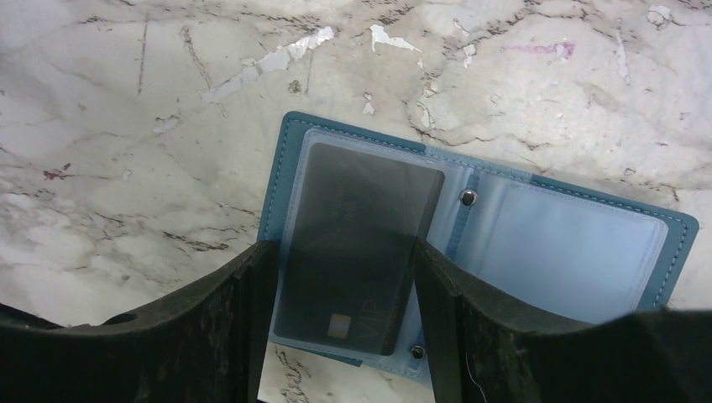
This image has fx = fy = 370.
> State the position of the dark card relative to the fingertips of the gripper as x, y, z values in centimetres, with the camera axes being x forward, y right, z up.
[0.1, 1.0, 2.3]
